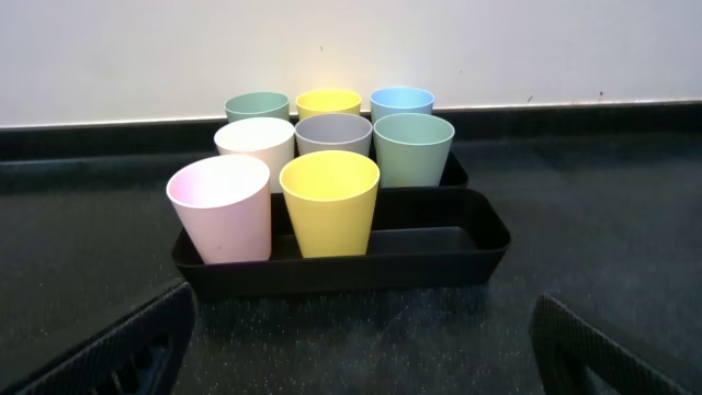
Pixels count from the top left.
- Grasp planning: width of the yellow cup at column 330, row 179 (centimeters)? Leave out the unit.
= 6.3
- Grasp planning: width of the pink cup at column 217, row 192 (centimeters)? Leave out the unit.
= 6.7
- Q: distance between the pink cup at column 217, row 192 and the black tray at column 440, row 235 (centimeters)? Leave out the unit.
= 20.9
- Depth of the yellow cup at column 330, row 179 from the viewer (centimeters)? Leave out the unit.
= 30.1
